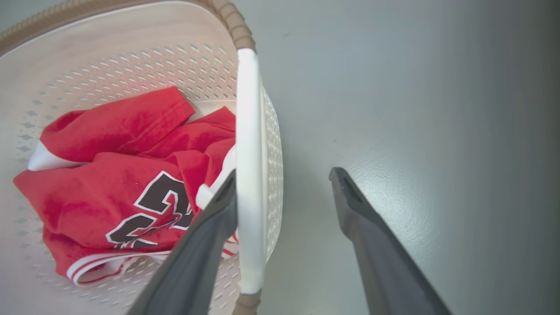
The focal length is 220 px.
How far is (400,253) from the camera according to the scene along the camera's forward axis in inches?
2.57

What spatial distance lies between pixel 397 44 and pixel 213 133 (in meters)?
0.22

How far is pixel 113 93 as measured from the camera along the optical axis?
21.8 centimetres

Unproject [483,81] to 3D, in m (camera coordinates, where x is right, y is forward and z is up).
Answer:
(0.205, 0.207, 0.076)

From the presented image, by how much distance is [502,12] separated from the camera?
196 mm

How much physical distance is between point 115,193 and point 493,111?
1.158ft

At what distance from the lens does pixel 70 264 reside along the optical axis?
175mm

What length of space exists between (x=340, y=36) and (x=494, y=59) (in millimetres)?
154

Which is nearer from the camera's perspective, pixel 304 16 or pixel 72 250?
pixel 72 250

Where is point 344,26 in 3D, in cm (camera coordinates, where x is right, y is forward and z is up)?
(7.5, 24.4, 15.0)

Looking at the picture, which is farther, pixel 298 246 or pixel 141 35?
pixel 298 246

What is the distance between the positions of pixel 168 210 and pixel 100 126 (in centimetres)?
10.4

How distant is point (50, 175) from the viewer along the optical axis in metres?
0.18

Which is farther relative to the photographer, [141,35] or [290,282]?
[290,282]

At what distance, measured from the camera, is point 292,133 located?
0.24 metres

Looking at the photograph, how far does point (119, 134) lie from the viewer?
203 mm

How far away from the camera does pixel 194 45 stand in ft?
0.56

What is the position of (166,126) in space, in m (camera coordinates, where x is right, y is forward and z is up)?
(-0.117, 0.221, 0.031)

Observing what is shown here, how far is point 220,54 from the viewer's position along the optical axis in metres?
0.17

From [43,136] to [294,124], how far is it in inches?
9.59

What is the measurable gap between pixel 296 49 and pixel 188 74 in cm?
12.8
